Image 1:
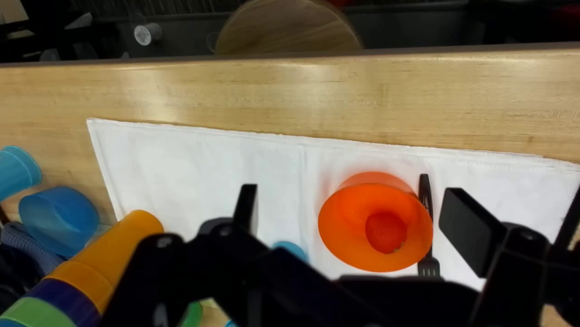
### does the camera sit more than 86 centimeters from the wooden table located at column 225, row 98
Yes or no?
no

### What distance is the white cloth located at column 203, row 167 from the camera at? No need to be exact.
45 centimeters

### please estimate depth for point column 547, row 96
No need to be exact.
30 centimeters

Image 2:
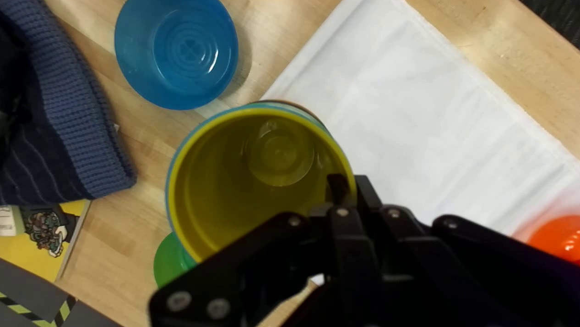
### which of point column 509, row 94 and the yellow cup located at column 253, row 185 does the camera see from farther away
point column 509, row 94

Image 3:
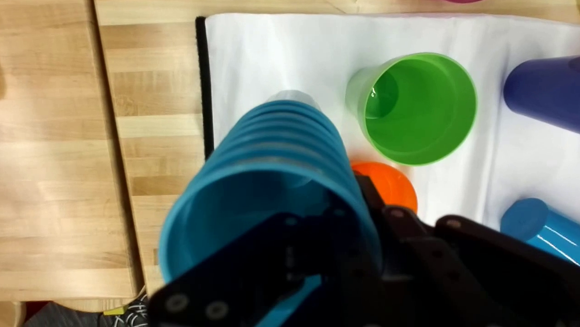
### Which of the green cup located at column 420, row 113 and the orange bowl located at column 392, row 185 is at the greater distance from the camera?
the orange bowl

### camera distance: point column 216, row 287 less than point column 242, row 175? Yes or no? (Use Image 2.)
yes

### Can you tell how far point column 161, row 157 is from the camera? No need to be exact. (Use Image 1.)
46 centimeters

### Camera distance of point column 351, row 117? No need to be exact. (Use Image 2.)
37 centimeters

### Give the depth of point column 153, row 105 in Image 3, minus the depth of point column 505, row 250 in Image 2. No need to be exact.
31 centimeters

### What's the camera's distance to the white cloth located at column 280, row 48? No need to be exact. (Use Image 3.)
39 centimeters

